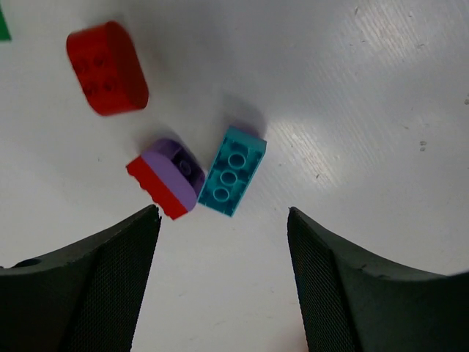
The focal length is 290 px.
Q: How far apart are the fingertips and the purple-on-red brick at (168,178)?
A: 10.1 cm
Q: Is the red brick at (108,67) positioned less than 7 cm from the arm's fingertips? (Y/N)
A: N
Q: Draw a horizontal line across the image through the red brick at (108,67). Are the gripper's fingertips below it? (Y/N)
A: Y
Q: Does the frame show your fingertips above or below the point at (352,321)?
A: above
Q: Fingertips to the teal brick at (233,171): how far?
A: 6.7 cm
